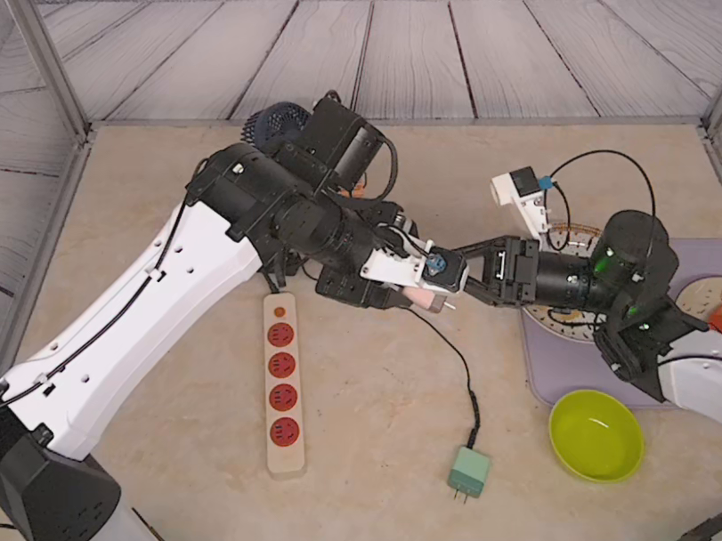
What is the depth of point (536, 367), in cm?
92.1
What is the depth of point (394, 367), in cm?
93.3
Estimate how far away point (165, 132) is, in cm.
123.5
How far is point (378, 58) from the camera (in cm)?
116.4
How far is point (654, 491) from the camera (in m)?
0.829
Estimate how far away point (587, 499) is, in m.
0.816
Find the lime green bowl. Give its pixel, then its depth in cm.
(598, 439), 86.6 cm
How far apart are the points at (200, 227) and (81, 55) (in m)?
0.816
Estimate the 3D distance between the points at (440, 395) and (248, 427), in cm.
25.7
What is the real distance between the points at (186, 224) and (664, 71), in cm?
99.1
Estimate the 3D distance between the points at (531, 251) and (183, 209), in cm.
34.7
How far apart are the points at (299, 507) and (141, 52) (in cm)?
76.5
